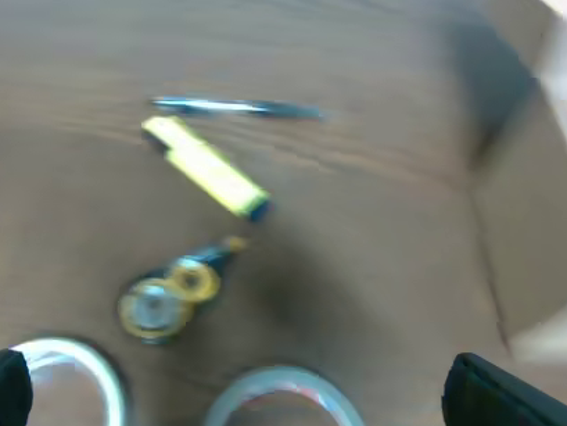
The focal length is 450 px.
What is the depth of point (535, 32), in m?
0.291
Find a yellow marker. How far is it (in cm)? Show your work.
Location: (192, 154)
Opposite edges: (193, 181), (217, 153)
Size in pixels = sqrt((217 - 193)^2 + (181 - 153)^2) = 37 px
True size ≈ 2.8 cm
Depth = focal length * true size / size in pixels = 450 * 2.8 / 37 = 34.1 cm
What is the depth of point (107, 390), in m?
0.241
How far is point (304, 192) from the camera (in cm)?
34.3
